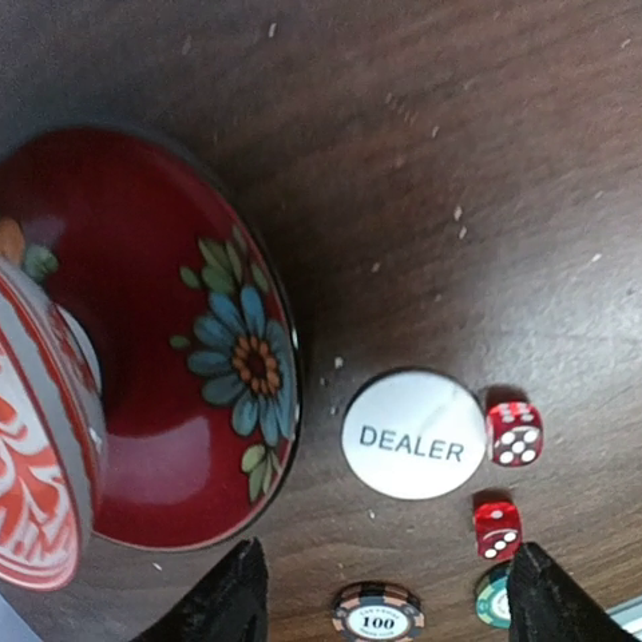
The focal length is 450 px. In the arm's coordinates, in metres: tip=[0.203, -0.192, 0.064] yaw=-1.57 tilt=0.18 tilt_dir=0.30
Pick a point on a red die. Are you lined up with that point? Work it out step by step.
Red die: at (514, 424)
Spot straight below the gripper: (395, 450)
Error right in the picture ≈ 0.036 m
Error up in the picture ≈ 0.016 m
Picture right, in the arm's axes = (cos(yaw), sin(yaw)) = (cos(-1.57), sin(-1.57)) = (0.001, -1.000)
Picture up, in the arm's axes = (-sin(yaw), cos(yaw)) = (1.000, 0.001)
Move = error right · picture right + error up · picture up = 0.036 · (0.001, -1.000) + 0.016 · (1.000, 0.001) = (0.016, -0.036) m
Target = tip + move = (0.203, -0.192) + (0.016, -0.036) = (0.219, -0.228) m
Length of the move = √(0.016² + (-0.036)²) = 0.039 m
Lined up (within 0.02 m)? 0.039 ≥ 0.02, so no
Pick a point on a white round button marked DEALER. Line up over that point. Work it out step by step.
White round button marked DEALER: at (413, 438)
Spot straight below the gripper: (395, 450)
Error right in the picture ≈ 0.006 m
Error up in the picture ≈ 0.006 m
Picture right, in the arm's axes = (cos(yaw), sin(yaw)) = (cos(-1.57), sin(-1.57)) = (0.001, -1.000)
Picture up, in the arm's axes = (-sin(yaw), cos(yaw)) = (1.000, 0.001)
Move = error right · picture right + error up · picture up = 0.006 · (0.001, -1.000) + 0.006 · (1.000, 0.001) = (0.006, -0.006) m
Target = tip + move = (0.203, -0.192) + (0.006, -0.006) = (0.209, -0.198) m
Length of the move = √(0.006² + (-0.006)²) = 0.008 m
Lined up before moving (within 0.02 m)? 0.008 < 0.02, so yes
